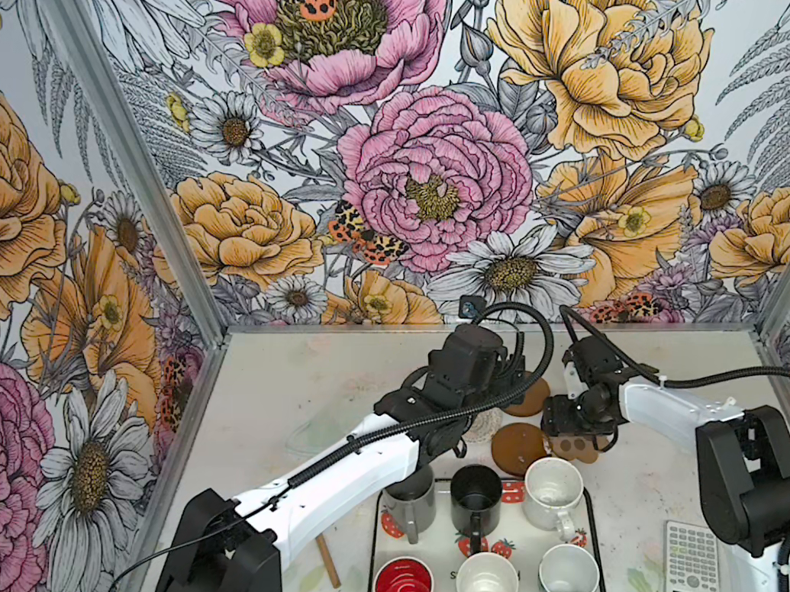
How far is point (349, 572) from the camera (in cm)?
90.2
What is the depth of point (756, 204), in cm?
107.2
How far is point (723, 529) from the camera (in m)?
0.607
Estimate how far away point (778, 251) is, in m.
1.148
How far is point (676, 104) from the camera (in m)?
0.934
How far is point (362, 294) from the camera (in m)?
1.226
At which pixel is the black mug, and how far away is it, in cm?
(475, 490), 93.1 cm
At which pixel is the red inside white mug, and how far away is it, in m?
(403, 587), 0.860 m
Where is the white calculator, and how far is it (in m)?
(693, 589), 0.873 m
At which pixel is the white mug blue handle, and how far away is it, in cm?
(568, 573), 87.2 cm
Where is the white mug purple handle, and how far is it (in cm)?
(486, 583), 87.8 cm
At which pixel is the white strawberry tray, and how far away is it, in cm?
(518, 578), 80.2 cm
